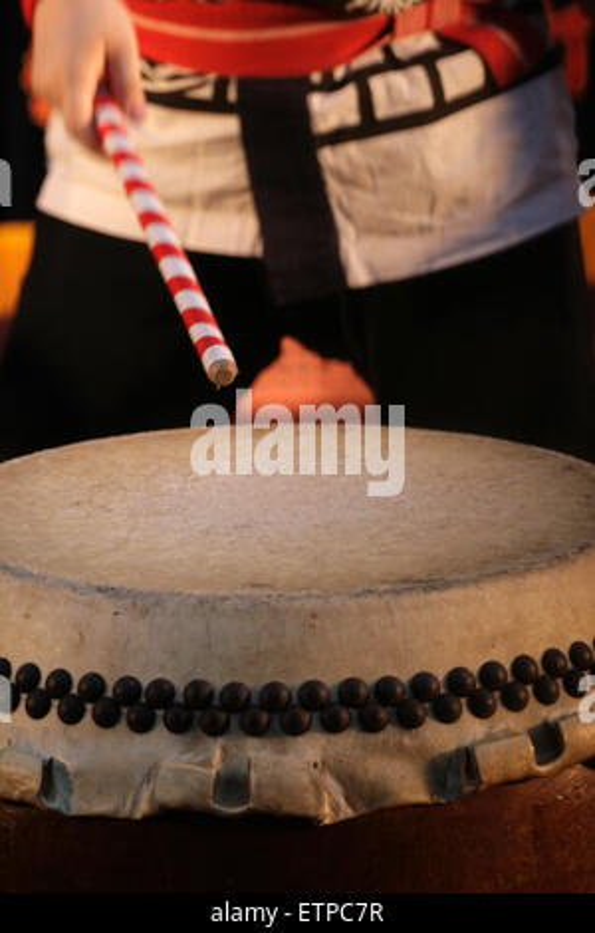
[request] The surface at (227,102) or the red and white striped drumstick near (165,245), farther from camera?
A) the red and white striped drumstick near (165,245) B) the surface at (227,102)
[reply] B
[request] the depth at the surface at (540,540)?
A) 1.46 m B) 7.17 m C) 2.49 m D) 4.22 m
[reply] A
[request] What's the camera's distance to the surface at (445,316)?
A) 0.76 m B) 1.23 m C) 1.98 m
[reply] C
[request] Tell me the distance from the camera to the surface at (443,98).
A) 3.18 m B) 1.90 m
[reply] B
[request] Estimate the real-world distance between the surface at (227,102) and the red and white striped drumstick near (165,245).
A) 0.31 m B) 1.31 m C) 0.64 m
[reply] A
